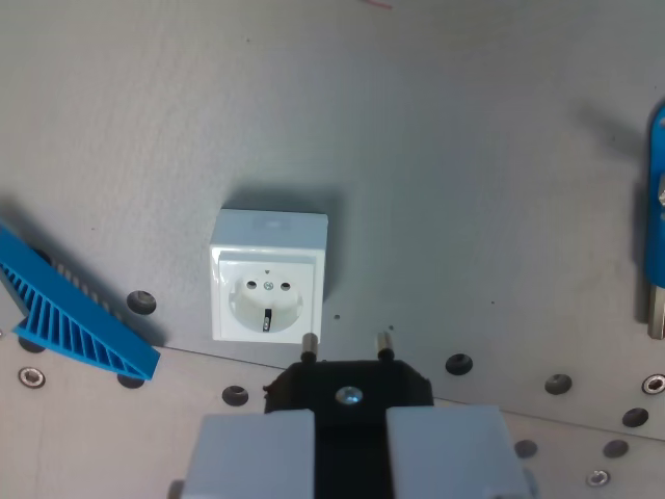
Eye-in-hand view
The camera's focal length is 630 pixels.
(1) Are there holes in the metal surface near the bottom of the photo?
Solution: Yes, several holes
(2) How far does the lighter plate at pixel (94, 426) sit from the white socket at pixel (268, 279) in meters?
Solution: 0.188
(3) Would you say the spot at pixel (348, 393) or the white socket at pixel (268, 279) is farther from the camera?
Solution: white socket
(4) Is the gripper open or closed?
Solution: Open
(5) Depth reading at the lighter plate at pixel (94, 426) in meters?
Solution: 0.413
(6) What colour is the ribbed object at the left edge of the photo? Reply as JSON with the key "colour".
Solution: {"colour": "blue"}
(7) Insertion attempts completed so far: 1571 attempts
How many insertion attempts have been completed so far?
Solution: 1571 attempts
